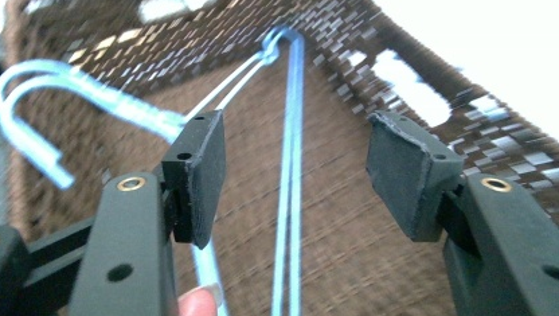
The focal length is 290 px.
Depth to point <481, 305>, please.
About 2.4 inches from the camera.

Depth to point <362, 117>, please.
About 11.7 inches from the camera.

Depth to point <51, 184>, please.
About 6.5 inches from the camera.

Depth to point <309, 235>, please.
About 9.5 inches from the camera.

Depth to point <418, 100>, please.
About 8.9 inches from the camera.

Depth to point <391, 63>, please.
About 9.3 inches from the camera.

